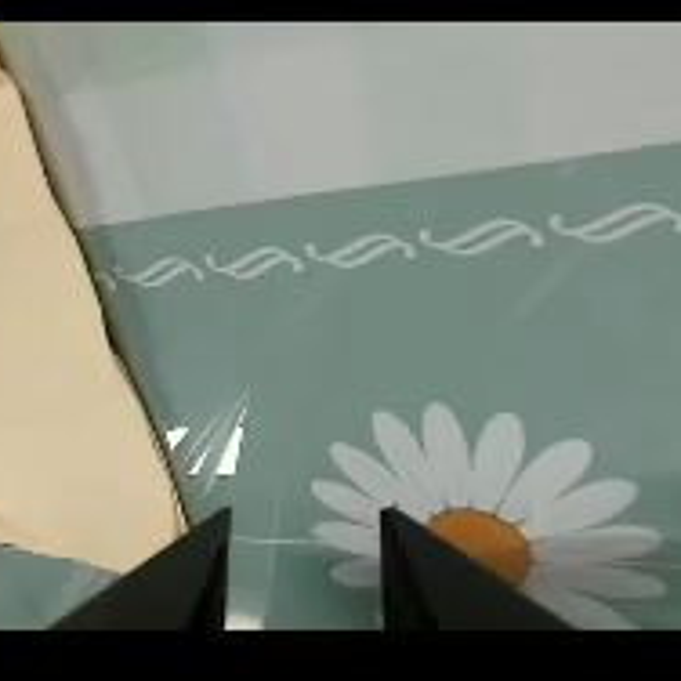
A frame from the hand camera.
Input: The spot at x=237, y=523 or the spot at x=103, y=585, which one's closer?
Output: spot at x=237, y=523
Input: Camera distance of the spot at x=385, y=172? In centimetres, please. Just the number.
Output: 23.6
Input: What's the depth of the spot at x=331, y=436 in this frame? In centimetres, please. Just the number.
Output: 29.1
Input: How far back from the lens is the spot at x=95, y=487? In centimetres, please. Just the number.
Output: 34.2
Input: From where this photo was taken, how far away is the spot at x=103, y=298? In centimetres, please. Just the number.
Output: 29.1
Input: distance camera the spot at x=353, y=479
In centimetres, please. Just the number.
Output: 29.8
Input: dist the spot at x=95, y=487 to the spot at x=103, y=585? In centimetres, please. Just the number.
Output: 7.4
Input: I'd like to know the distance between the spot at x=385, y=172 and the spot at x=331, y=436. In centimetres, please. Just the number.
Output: 9.9
